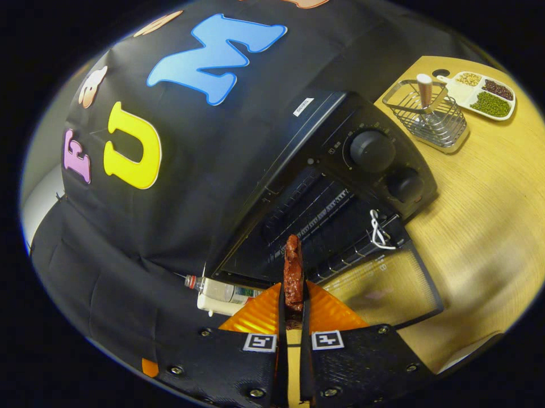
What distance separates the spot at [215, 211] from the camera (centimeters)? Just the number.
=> 63.7
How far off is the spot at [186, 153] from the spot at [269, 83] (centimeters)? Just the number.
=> 32.3
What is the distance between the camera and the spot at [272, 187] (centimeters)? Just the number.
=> 15.2
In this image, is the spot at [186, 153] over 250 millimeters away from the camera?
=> Yep.
